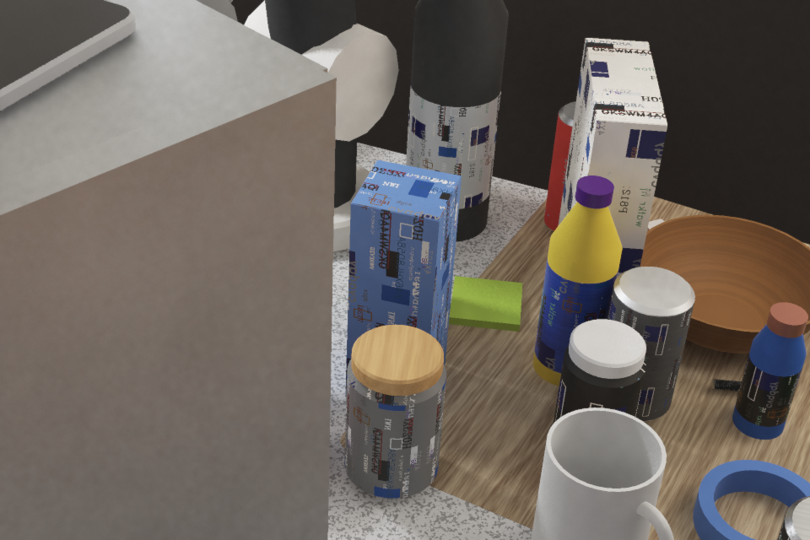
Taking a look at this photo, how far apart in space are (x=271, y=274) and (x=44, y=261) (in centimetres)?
11.4

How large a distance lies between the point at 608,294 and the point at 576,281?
36 mm

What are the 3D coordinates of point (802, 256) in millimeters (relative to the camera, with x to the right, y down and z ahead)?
(378, -12, 1198)

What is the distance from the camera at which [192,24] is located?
0.528 meters

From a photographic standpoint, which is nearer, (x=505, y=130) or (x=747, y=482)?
(x=747, y=482)

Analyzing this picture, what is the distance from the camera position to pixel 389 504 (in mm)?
983

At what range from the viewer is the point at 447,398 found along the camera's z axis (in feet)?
3.566

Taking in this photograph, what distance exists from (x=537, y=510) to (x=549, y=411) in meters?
0.174

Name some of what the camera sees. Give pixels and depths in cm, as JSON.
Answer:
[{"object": "box", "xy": [402, 251], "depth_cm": 97.8}]

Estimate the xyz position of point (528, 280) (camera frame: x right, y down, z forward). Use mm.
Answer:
(121, 10, 1233)

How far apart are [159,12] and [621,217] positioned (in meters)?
0.623

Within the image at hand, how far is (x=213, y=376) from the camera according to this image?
521 mm

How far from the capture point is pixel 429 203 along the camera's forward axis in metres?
0.971

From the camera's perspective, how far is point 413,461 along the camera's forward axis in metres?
0.962

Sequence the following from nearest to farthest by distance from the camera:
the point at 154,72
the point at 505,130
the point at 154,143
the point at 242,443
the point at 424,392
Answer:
the point at 154,143, the point at 154,72, the point at 242,443, the point at 424,392, the point at 505,130

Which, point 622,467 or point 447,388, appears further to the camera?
point 447,388

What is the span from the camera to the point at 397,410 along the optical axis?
927mm

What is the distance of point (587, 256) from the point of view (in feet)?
3.370
